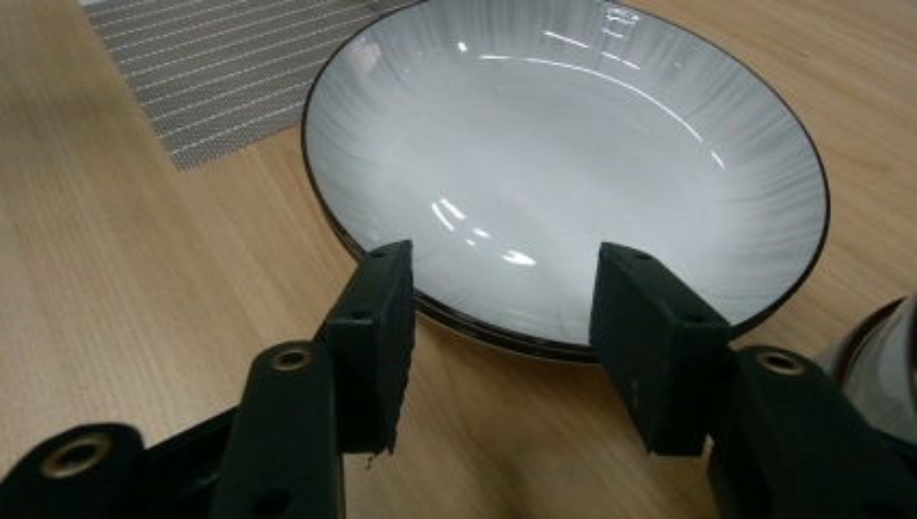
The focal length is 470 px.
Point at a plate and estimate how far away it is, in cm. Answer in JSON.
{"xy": [533, 128], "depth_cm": 20.6}
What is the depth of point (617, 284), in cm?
8.8
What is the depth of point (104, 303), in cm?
15.7
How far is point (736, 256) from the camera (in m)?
0.157
